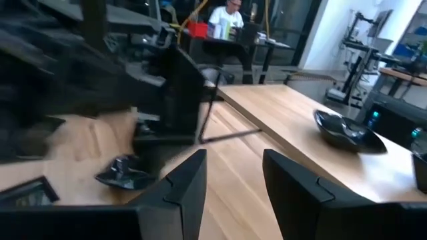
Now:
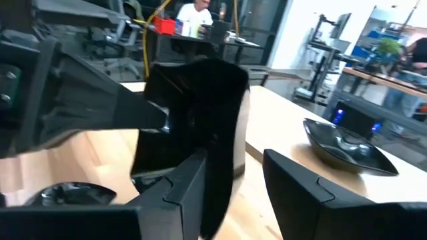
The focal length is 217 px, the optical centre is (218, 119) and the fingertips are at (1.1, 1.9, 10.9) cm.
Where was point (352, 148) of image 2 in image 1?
[354, 133]
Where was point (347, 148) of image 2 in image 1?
[350, 133]
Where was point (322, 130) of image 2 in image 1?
[331, 119]
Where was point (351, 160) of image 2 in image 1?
[351, 142]
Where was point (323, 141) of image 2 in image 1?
[330, 128]
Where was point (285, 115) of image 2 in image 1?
[304, 112]
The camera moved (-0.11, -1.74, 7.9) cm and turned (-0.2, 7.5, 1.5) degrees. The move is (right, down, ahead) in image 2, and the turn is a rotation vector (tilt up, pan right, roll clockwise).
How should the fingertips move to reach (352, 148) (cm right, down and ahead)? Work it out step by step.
In image 1: (354, 133)
Lens distortion: small
With the camera's turn undone = (354, 133) rotated by (0.2, -7.5, -1.5) degrees = (318, 128)
Parallax in x = 318 − 352 = -34 px
Pixels from centre = 318 − 218 = 100 px
Depth = (focal length × move right − pixels from centre × move ahead) / parallax = (217 × (-0.11) − 100 × 7.9) / (-34) = (-23.87 − 790) / (-34) = -813.87 / (-34) = 23.9 cm
Right of the camera = (x − centre x) × depth / focal length = (352 − 218) × 23.9 / 217 = 14.8 cm
Down from the camera = (y − centre y) × depth / focal length = (148 − 119) × 23.9 / 217 = 3.2 cm
Offset = (right, down, depth) − fingertips = (14.8, 3.2, 23.9) − (1.1, 1.9, 10.9) = (13.7, 1.3, 13.0) cm
Between the fingers? no
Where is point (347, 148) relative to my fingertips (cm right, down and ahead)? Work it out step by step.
In image 1: (350, 133)
Lens distortion: small
With the camera's turn undone = (350, 133) rotated by (0.2, -7.5, -1.5) degrees = (314, 128)
Parallax in x = 314 − 347 = -33 px
Pixels from centre = 314 − 218 = 96 px
Depth = (focal length × move right − pixels from centre × move ahead) / parallax = (217 × (-0.11) − 96 × 7.9) / (-33) = (-23.87 − 758.4) / (-33) = -782.27 / (-33) = 23.7 cm
Right of the camera = (x − centre x) × depth / focal length = (347 − 218) × 23.7 / 217 = 14.1 cm
Down from the camera = (y − centre y) × depth / focal length = (148 − 119) × 23.7 / 217 = 3.2 cm
Offset = (right, down, depth) − fingertips = (14.1, 3.2, 23.7) − (1.1, 1.9, 10.9) = (13.0, 1.3, 12.8) cm
Between the fingers? no
